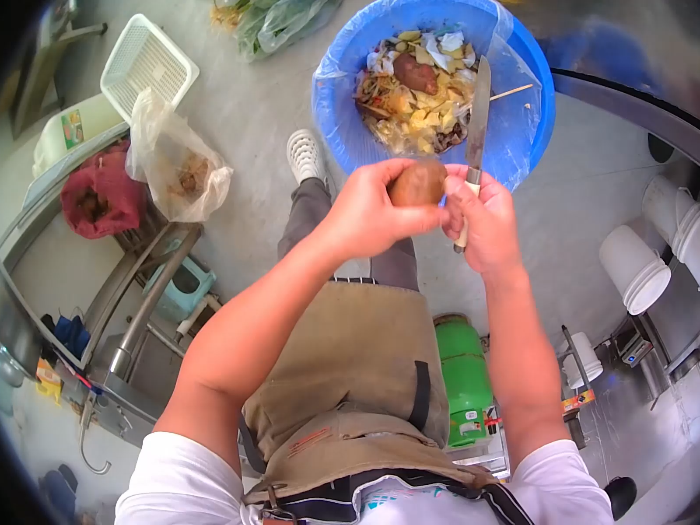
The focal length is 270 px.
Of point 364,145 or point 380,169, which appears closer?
point 380,169

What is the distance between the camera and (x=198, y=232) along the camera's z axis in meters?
0.976

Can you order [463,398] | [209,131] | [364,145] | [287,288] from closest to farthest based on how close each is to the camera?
[287,288] < [364,145] < [209,131] < [463,398]

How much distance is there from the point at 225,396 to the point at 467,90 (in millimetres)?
676

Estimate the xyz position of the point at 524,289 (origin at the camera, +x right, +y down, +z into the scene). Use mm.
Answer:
(184, 31, 243)

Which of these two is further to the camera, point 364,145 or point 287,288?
point 364,145

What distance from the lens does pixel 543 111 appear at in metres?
0.325

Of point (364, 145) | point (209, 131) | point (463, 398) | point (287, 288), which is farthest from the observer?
point (463, 398)

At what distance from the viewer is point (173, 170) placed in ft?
2.458

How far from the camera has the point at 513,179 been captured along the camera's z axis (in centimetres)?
42.0

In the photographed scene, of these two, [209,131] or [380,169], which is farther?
[209,131]

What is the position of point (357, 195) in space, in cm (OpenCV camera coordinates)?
(0.7, -6.1, 24.1)

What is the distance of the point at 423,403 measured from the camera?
39.3cm

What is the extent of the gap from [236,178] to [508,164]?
84.7cm

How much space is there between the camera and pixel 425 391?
409mm

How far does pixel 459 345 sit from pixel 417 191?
108.4 centimetres

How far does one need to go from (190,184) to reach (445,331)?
1.288 metres

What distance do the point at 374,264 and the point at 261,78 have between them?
65.6cm

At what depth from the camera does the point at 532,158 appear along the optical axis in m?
0.385

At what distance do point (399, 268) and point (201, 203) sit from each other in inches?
27.48

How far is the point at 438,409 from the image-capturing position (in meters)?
0.403

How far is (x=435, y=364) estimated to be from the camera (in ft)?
1.495

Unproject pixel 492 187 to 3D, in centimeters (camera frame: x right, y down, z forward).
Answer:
(14.7, -7.8, 24.5)
